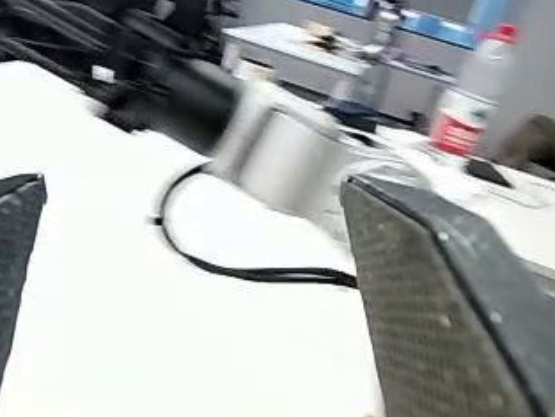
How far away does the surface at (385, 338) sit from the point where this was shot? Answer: 8.5 centimeters
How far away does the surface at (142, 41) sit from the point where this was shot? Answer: 25.3 centimeters
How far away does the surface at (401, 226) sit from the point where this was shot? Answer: 7.8 centimeters
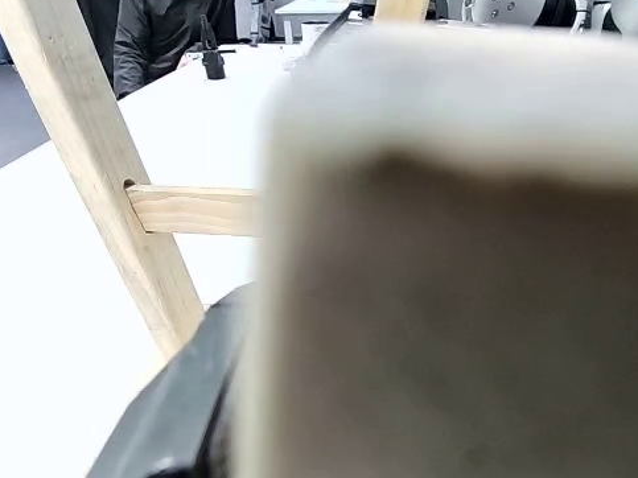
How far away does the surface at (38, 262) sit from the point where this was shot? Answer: 39.9 centimeters
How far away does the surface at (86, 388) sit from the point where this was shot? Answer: 27.9 centimeters
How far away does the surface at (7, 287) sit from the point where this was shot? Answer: 37.1 centimeters
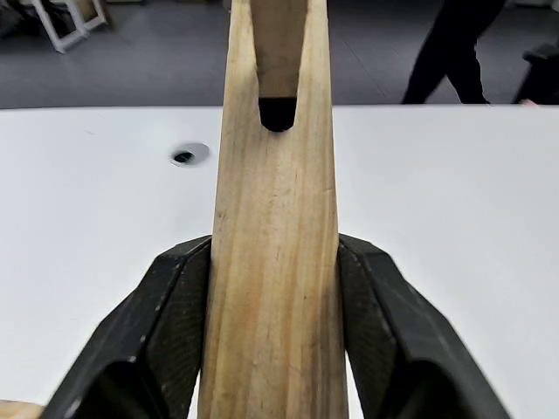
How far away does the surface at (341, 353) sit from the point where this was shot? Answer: 7.5 centimeters
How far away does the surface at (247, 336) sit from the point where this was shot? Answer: 7.5 centimeters
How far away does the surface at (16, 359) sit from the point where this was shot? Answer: 19.7 centimeters
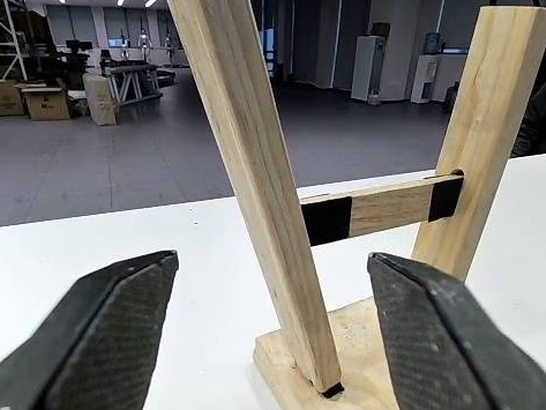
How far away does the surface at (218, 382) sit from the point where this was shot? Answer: 24.1 centimeters
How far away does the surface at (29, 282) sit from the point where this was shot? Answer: 34.8 centimeters
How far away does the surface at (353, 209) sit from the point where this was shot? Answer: 18.3 centimeters
